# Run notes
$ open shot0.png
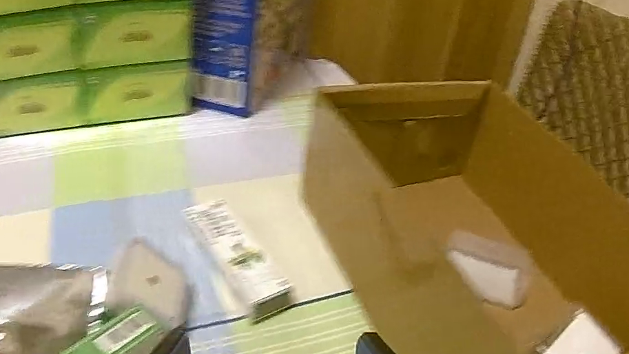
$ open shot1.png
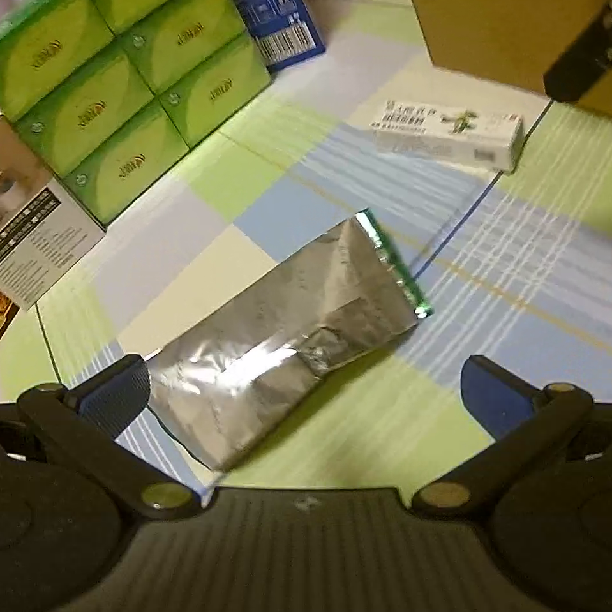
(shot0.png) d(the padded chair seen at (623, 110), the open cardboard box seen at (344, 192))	597 millimetres
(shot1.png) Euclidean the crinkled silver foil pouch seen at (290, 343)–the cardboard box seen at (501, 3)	295 millimetres
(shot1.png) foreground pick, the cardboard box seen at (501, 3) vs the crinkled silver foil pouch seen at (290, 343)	the crinkled silver foil pouch
